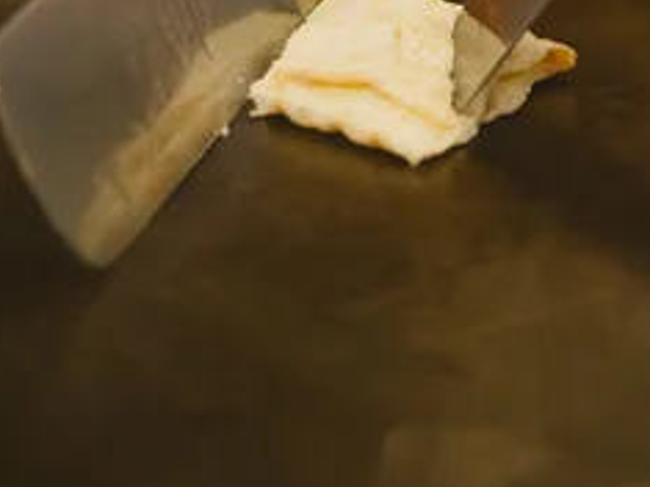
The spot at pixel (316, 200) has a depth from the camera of 954 mm.
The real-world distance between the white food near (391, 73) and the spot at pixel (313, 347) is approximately 135 mm.
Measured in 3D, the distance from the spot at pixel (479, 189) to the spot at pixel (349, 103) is 58 mm.
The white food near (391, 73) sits 983 mm from the camera.
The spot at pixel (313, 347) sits 881 mm from the camera.
